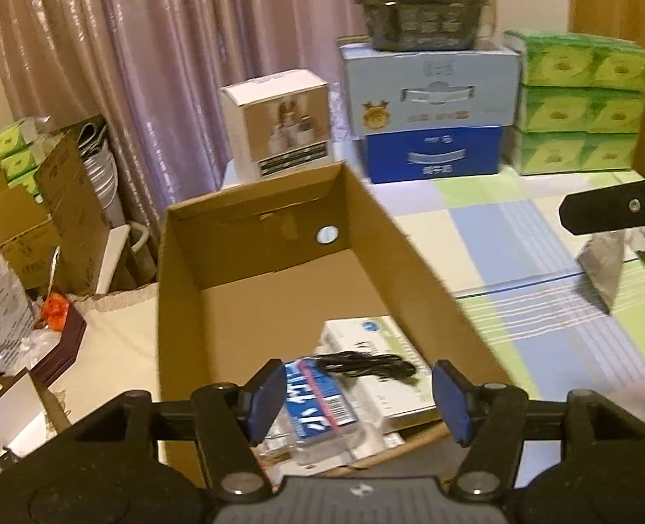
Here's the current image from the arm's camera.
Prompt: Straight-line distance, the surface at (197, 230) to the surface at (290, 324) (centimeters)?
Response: 15.5

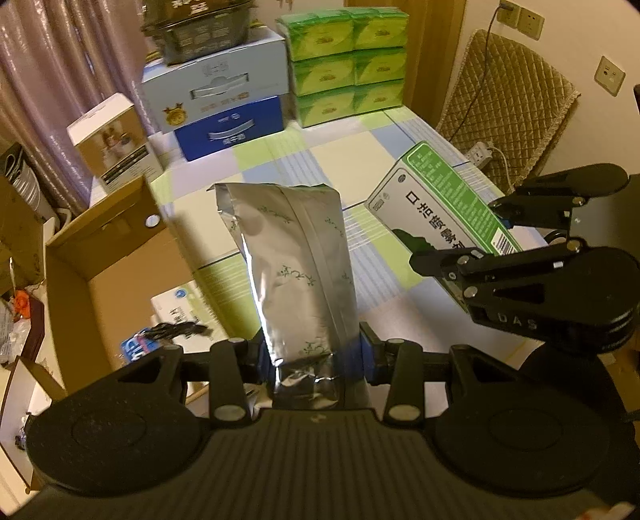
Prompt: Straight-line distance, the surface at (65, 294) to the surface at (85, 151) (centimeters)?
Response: 26.1

